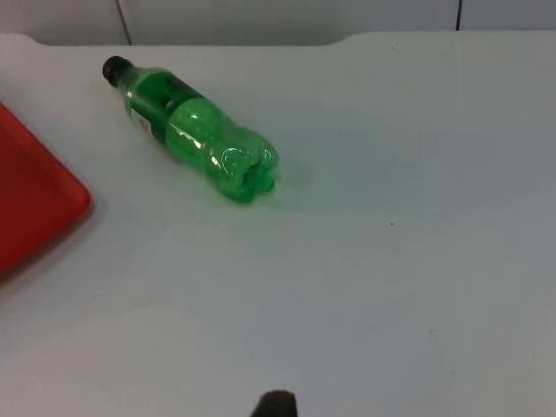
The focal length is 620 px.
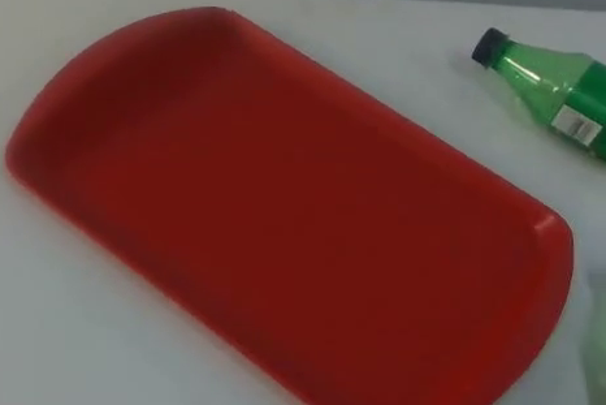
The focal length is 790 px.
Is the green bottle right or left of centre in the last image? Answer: right
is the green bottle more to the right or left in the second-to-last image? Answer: left
